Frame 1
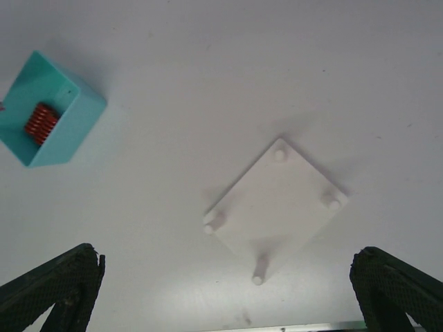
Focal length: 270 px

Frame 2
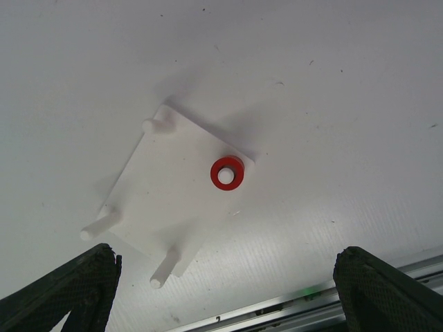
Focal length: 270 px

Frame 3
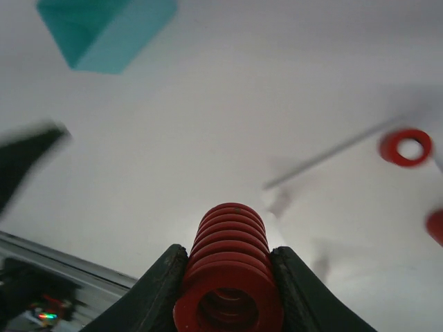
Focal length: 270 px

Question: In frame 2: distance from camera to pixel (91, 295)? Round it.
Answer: 8 centimeters.

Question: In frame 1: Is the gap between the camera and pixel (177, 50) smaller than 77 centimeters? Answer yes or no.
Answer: Yes.

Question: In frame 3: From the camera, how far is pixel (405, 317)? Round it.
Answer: 27 centimeters.

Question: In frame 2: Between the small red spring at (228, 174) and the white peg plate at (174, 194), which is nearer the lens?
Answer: The small red spring.

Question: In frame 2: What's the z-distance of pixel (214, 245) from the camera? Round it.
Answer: 31 centimeters.

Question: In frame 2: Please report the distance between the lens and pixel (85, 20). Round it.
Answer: 30 centimeters.

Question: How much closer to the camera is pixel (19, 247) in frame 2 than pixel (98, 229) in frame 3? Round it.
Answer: 9 centimeters.

